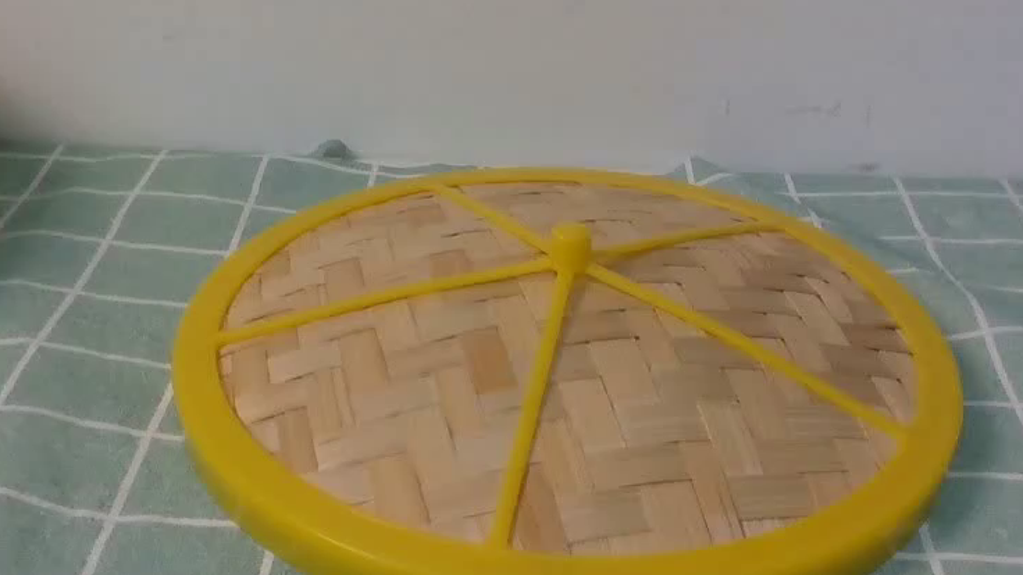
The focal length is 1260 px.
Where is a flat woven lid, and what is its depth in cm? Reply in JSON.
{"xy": [566, 396], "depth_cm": 36.7}
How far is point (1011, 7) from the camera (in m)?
0.526
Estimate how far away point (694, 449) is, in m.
0.353
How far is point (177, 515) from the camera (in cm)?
36.5
